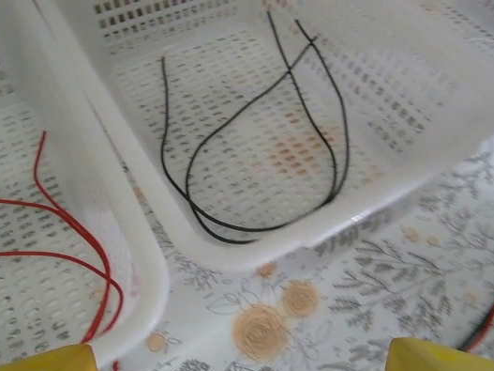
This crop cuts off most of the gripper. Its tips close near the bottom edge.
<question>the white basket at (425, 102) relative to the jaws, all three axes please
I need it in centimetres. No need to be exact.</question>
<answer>right 16, up 3, forward 25</answer>
